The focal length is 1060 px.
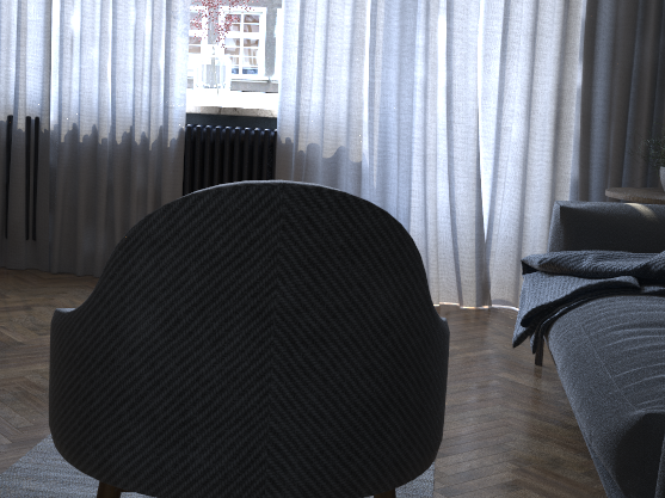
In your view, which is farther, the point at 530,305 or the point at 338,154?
the point at 338,154

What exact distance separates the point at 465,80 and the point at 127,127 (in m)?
1.58

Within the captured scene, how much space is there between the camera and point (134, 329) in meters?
1.45

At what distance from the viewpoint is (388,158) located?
4788 millimetres

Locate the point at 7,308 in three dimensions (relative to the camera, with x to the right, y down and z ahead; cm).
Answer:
(-131, 24, 423)

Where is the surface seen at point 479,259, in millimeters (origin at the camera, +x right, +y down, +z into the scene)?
(658, 47, 4779)

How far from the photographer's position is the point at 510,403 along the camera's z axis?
332cm

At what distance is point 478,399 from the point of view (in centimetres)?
334

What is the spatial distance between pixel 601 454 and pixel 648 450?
15cm

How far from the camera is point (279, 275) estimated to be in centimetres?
138

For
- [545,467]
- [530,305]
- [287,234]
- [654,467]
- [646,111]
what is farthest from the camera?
[646,111]

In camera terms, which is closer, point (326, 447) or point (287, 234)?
point (287, 234)

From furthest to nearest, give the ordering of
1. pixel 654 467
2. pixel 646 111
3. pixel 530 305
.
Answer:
1. pixel 646 111
2. pixel 530 305
3. pixel 654 467

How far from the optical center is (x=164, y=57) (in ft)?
16.0

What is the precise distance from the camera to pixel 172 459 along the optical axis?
1.46 metres

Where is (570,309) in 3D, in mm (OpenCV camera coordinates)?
(661, 169, 2976)

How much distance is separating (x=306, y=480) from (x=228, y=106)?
12.1ft

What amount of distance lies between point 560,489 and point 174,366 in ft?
4.81

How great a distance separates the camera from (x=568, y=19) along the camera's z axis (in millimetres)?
4595

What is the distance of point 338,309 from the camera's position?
143 cm

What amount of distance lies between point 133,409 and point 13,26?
12.9 ft

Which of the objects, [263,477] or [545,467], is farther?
[545,467]

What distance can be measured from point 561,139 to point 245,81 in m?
1.58
